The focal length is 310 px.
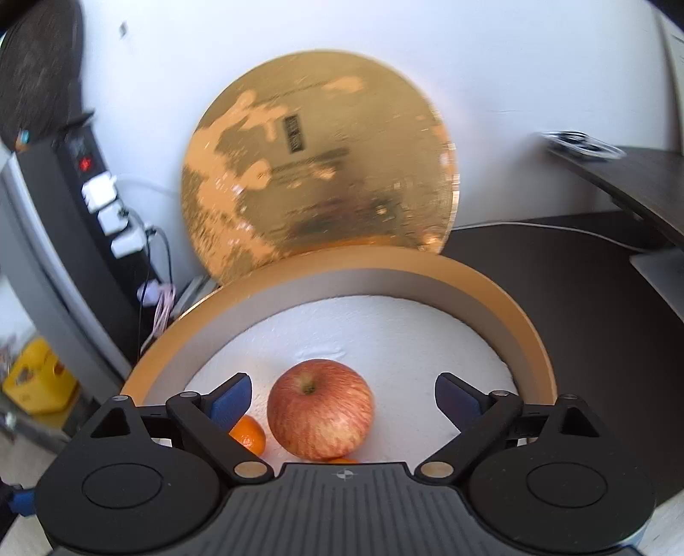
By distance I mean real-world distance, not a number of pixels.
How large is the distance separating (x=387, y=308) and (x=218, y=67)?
0.43 metres

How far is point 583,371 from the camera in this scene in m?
0.24

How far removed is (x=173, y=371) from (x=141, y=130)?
411 millimetres

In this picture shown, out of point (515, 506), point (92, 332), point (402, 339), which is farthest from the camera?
point (92, 332)

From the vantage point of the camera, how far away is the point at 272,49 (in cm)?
35.7

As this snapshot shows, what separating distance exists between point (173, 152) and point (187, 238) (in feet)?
0.55

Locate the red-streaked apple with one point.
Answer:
[321, 409]

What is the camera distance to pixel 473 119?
1.382 feet

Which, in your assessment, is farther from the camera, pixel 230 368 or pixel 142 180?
pixel 142 180

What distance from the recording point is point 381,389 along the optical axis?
27.6 cm

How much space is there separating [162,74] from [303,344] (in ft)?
1.57

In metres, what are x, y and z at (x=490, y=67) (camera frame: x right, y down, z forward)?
(0.226, -0.359, 0.363)

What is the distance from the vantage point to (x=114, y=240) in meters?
0.43

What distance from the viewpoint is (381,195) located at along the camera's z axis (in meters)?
0.39

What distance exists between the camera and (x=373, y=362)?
0.30 m

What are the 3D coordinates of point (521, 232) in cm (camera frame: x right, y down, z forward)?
(28.4, -10.5, 45.0)

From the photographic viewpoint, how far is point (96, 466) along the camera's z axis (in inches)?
1.78

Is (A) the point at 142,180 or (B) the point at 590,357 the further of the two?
(A) the point at 142,180
